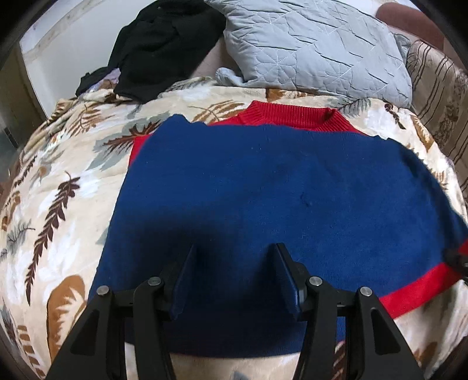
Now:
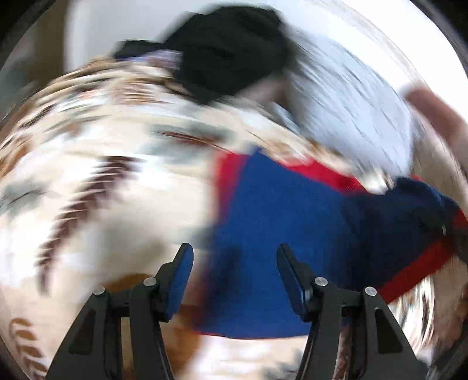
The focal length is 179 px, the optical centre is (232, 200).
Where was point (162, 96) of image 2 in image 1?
[109, 111]
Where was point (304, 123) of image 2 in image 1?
[253, 73]
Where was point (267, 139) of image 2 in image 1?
[209, 106]
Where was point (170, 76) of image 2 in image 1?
[115, 90]
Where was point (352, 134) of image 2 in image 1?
[318, 63]
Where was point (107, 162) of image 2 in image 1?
[61, 189]
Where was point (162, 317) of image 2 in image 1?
on the gripper
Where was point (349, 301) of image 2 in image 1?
on the gripper
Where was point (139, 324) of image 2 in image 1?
on the gripper
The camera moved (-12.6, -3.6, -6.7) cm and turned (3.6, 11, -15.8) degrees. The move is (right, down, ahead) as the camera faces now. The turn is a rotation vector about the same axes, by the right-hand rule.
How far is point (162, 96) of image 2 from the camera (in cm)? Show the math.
Same point in image 1: (109, 111)
Lens distortion: too large to triangulate
Depth ≈ 36.4 cm
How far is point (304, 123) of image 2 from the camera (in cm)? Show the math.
Same point in image 1: (253, 73)
Lens distortion: too large to triangulate
Depth ≈ 37.1 cm
